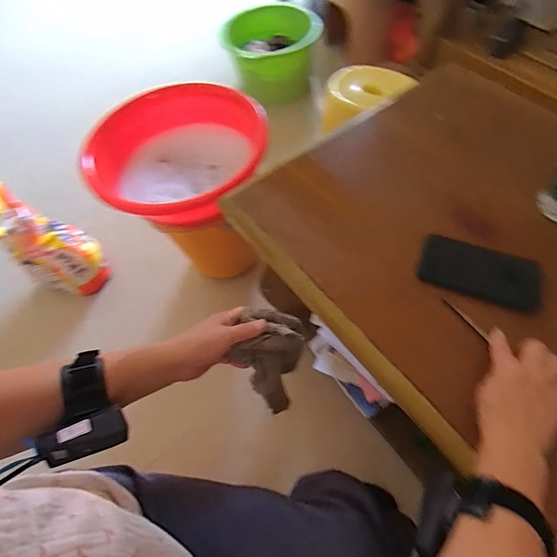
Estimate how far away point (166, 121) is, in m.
0.730
